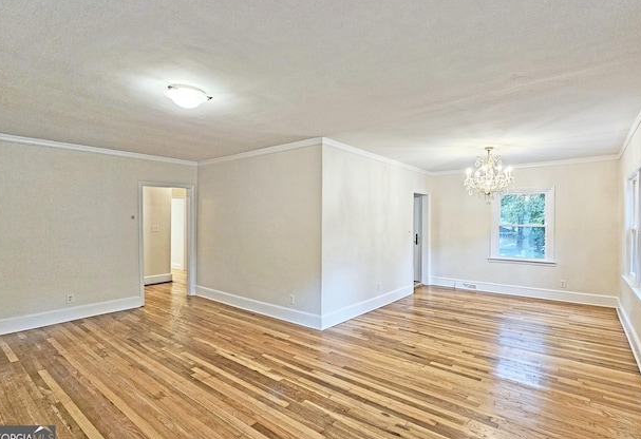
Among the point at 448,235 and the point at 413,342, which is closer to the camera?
the point at 413,342

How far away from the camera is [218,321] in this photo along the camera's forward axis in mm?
4756

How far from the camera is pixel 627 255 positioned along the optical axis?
4420 mm

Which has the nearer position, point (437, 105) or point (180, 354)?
point (437, 105)

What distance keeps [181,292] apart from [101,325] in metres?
2.06

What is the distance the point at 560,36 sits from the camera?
1856 millimetres

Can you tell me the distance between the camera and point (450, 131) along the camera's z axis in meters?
3.93

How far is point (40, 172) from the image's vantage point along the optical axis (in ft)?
15.0

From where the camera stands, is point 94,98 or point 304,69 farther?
point 94,98

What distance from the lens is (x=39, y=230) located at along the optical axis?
4575 mm

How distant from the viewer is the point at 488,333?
166 inches

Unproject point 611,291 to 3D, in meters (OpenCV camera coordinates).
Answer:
(4.89, 1.21, 5.46)

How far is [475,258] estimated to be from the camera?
6.85 meters

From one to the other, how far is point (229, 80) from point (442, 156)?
4.03 metres

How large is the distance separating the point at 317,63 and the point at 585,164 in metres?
5.77

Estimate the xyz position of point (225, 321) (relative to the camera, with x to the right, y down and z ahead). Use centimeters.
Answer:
(-136, 146, 475)

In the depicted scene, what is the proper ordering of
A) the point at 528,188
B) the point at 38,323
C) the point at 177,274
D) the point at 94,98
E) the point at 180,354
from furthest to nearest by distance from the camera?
1. the point at 177,274
2. the point at 528,188
3. the point at 38,323
4. the point at 180,354
5. the point at 94,98

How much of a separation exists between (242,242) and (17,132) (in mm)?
3179

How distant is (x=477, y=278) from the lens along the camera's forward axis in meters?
6.82

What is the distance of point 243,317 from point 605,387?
4209 mm

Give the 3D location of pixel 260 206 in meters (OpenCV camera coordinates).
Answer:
(-0.94, -0.21, 5.19)

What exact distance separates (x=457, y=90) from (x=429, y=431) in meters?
2.58

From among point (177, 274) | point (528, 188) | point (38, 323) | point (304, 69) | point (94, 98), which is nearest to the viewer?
point (304, 69)
